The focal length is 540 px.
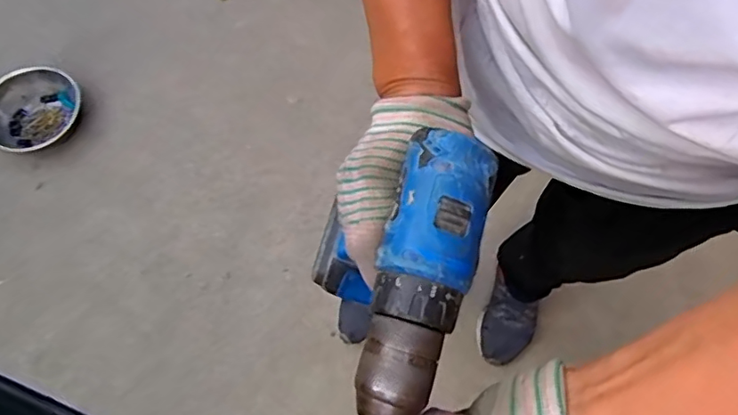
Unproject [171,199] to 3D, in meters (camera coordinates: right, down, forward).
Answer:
(-0.485, -0.023, 1.345)

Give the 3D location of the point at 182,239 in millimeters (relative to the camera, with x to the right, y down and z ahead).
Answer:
(-441, 73, 1305)

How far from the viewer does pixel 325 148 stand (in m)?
1.338

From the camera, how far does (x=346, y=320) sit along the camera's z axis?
1.176 meters

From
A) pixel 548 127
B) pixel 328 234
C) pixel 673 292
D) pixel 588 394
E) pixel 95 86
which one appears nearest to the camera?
pixel 588 394

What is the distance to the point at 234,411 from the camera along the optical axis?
1.161 metres

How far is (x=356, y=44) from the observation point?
4.794 ft

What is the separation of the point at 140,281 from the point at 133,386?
230mm

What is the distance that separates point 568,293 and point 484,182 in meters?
1.016

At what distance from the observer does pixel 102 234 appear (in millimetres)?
1304

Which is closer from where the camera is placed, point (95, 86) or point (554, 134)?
point (554, 134)

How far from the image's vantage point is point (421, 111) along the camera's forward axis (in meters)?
0.349

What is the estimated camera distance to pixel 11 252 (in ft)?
4.251

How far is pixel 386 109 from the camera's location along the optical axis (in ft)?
1.193

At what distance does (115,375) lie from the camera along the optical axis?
1.164m

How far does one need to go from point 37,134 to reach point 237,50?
545 millimetres

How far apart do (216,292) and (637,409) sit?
111.7 centimetres

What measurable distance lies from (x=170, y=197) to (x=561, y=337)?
975mm

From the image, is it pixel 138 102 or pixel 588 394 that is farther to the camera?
pixel 138 102

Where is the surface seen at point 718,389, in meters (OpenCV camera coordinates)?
(0.139, 0.072, 0.216)

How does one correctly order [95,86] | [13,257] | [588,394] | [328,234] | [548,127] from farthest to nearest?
[95,86] → [13,257] → [328,234] → [548,127] → [588,394]

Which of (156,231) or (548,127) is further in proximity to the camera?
(156,231)

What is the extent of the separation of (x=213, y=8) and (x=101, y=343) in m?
0.939
